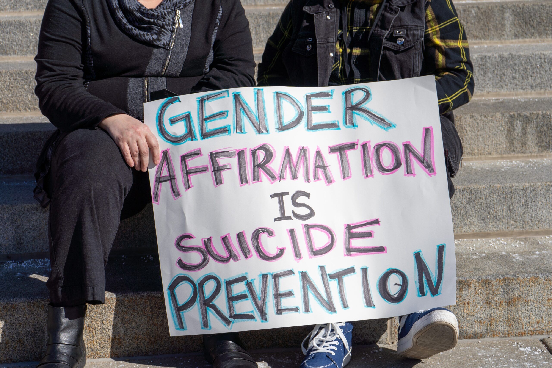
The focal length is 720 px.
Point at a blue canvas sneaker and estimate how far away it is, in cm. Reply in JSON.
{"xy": [427, 333], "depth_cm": 137.7}
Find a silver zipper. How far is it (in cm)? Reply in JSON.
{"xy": [171, 41], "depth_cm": 154.3}
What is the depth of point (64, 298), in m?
1.329
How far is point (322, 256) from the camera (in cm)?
139.9
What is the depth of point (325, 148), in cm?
143.2
